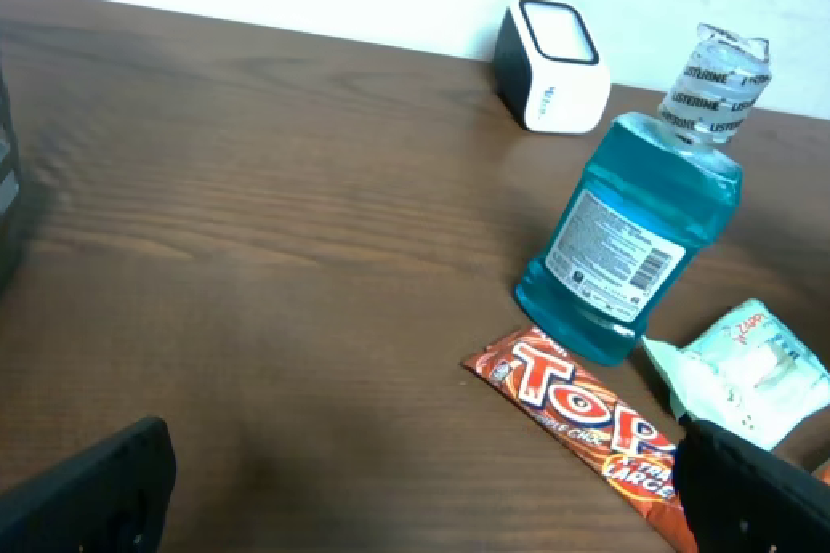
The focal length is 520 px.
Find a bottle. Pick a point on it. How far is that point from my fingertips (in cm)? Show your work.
Where the fingertips would meet: pixel (416, 450), depth ≈ 9.5 cm
Bottle: pixel (654, 199), depth ≈ 24.1 cm
Ahead = object depth − fingertip depth = 24.1 − 9.5 = 14.6 cm
Right of the fingertips ≈ 10.9 cm
Down from the fingertips ≈ -6.5 cm
Total distance = √(ahead² + right² + down²) = √(14.6² + 10.9² + (-6.5)²) = 19.3 cm
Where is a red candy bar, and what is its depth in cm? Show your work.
Location: (523, 366)
Edges: (578, 458), (624, 404)
Apparent span = √((624 − 578)² + (458 − 404)²) = 71 px
True span ≈ 3.6 cm
Distance = focal length × true span ÷ apparent span = 520 × 3.6 ÷ 71 = 26.4 cm
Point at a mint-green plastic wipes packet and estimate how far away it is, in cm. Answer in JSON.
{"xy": [747, 377], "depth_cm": 29.0}
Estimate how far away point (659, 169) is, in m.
0.233
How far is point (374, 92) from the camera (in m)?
0.489
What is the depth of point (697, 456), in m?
0.085
